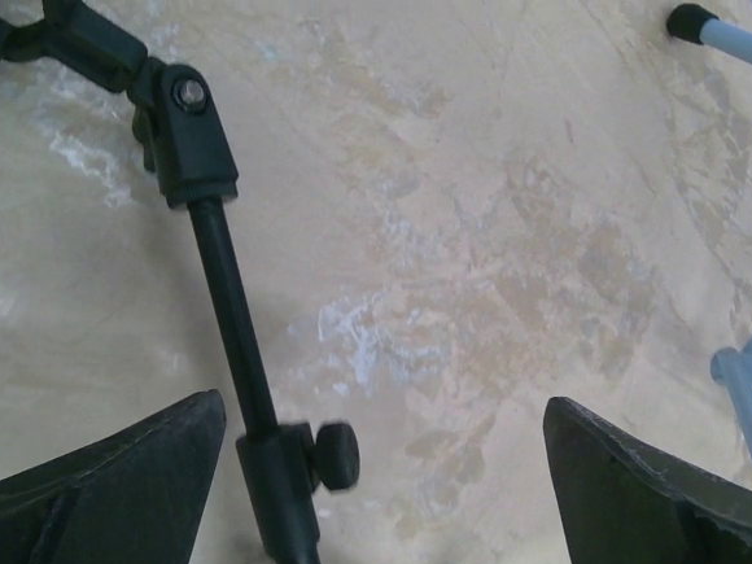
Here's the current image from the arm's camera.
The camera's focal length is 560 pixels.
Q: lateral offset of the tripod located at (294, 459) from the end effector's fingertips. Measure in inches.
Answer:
Left by 1.1 in
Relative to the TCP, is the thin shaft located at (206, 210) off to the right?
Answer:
No
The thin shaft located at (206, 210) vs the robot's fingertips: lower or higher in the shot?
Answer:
Higher
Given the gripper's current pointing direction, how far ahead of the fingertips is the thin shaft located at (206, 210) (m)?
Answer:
0.053 m
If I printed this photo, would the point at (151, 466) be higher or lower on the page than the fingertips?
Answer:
Lower
